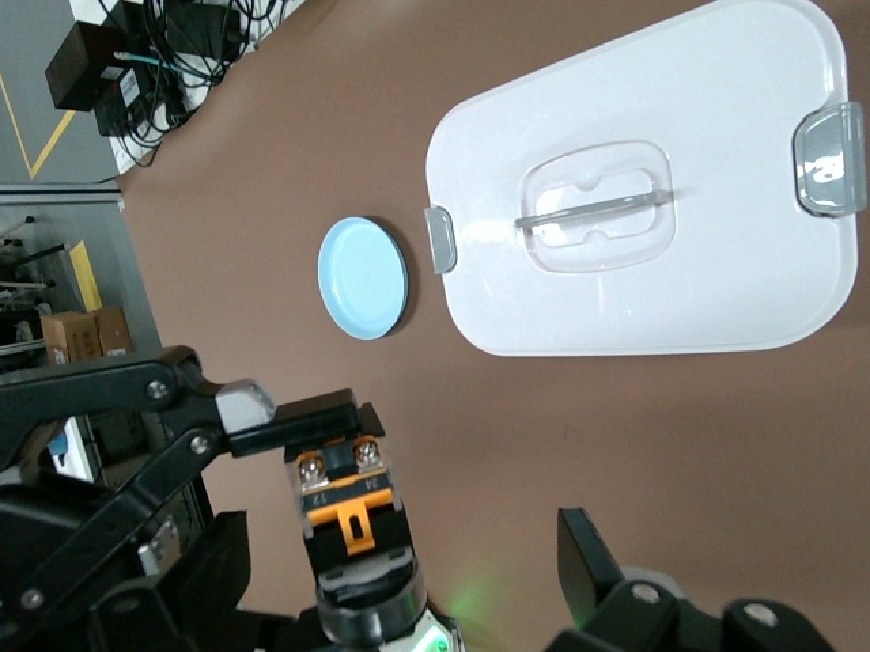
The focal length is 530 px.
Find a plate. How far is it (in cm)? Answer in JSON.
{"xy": [360, 264], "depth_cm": 79.1}
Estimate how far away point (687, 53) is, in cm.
35.3
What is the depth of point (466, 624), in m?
0.82
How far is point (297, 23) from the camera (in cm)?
78.6
